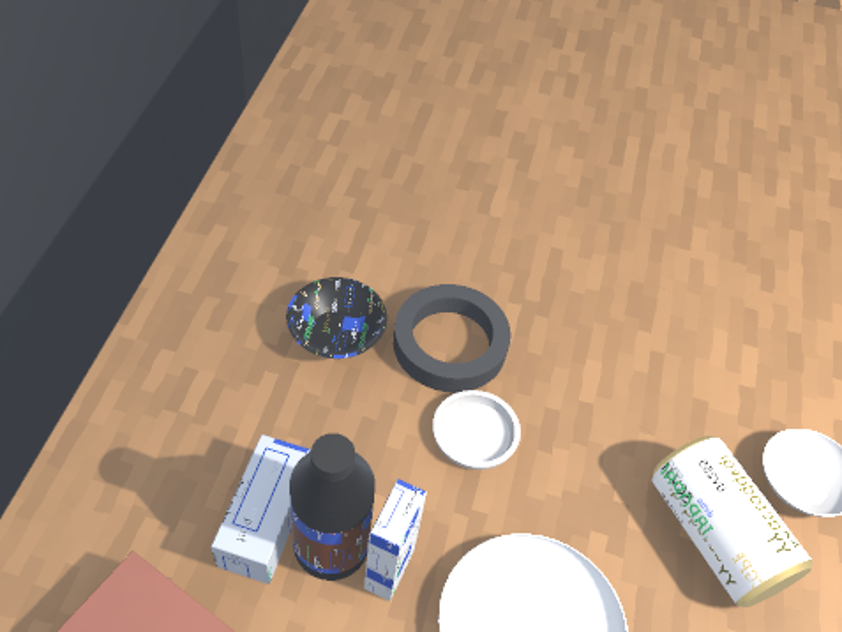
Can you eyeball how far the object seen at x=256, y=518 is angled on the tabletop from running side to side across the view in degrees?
74
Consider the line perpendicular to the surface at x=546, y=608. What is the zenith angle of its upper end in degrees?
0
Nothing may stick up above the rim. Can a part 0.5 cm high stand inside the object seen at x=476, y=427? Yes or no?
Yes.
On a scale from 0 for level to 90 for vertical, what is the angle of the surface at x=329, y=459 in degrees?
1
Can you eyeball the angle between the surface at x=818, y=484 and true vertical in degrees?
89
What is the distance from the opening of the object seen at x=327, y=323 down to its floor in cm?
2.2
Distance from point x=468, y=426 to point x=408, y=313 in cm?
12.2
